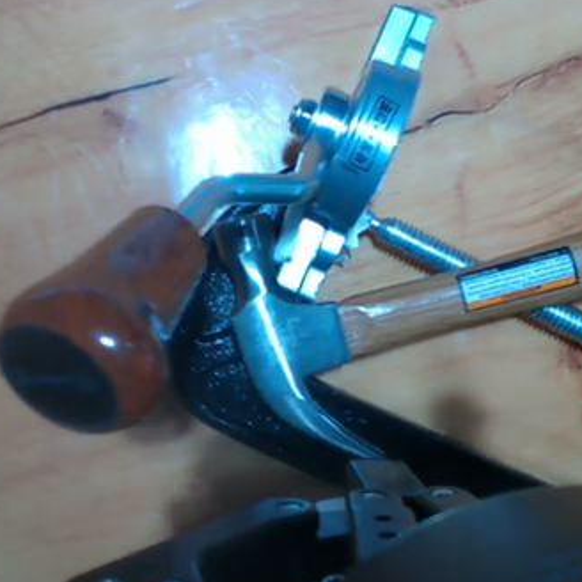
I want to know how far the round dark-reddish knob seen at 86,327 is from the camera. Answer in mm.
Answer: about 185 mm
To pick up the round dark-reddish knob seen at 86,327, how wide is it across in mm?
Answer: about 41 mm
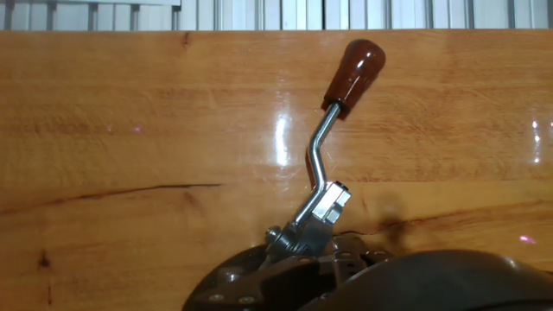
I want to know how far the lever seen at 302,238 is from the camera. Answer in mm.
Answer: about 323 mm
